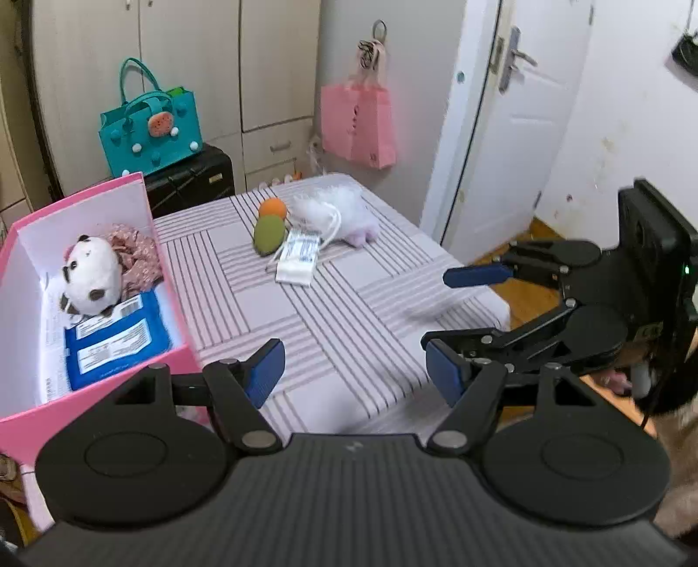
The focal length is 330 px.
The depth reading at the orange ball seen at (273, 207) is 432 mm.
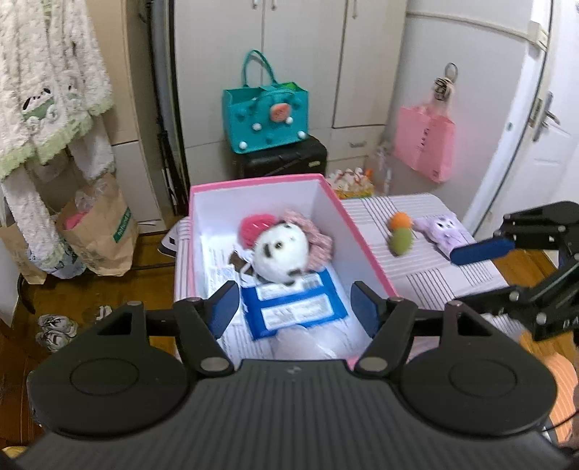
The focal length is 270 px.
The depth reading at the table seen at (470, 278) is 419 mm.
